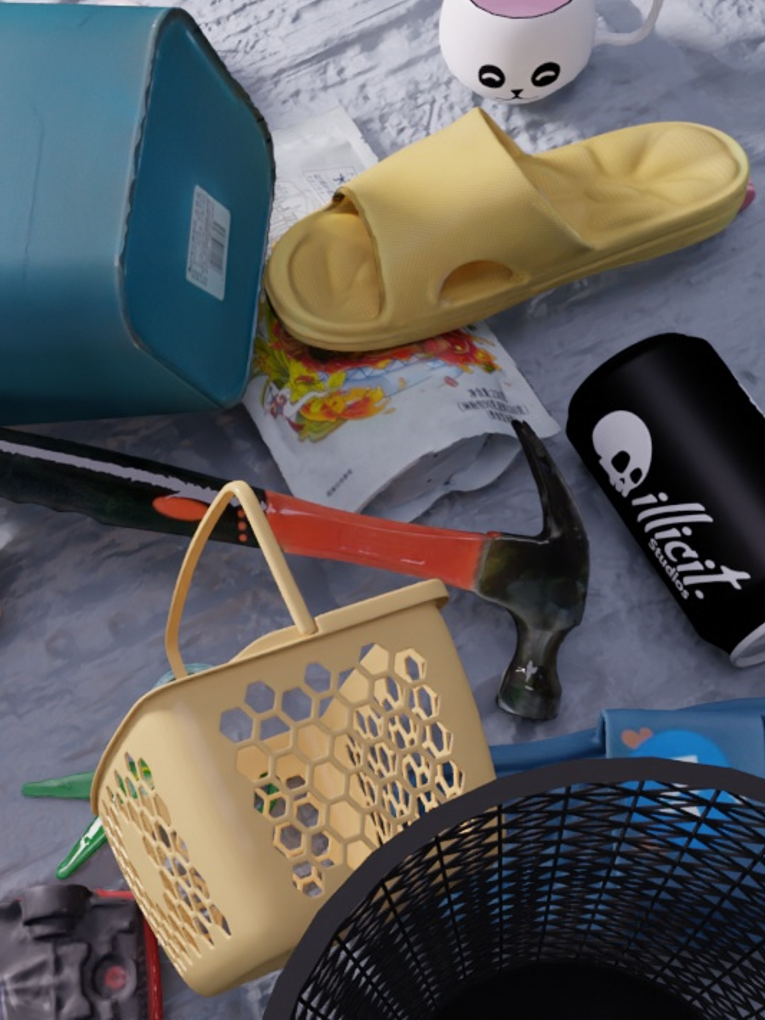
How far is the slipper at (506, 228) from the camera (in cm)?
66.9
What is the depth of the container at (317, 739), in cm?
52.9
